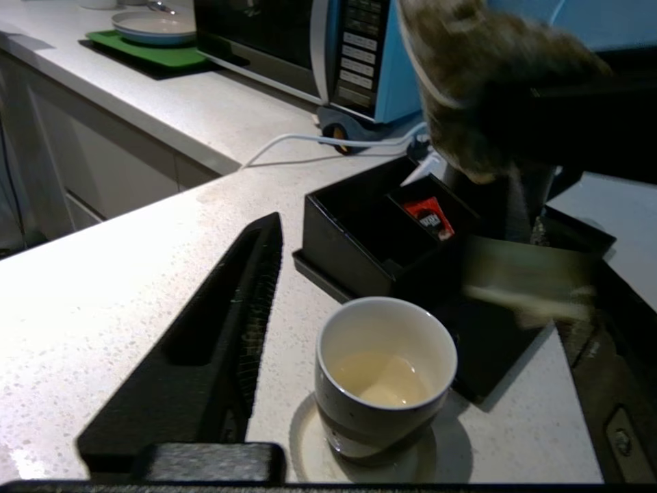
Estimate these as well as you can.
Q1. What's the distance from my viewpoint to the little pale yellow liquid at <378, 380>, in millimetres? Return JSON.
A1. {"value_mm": 347}

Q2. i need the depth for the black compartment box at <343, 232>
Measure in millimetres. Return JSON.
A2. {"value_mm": 412}

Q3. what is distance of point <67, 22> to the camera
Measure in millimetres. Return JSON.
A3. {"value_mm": 1200}

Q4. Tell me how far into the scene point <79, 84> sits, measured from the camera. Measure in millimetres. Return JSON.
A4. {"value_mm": 928}

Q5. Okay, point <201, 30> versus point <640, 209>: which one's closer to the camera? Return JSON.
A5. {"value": "point <640, 209>"}

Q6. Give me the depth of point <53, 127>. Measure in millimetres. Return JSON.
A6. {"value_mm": 1176}

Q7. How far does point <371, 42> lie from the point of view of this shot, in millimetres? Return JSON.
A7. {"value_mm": 692}

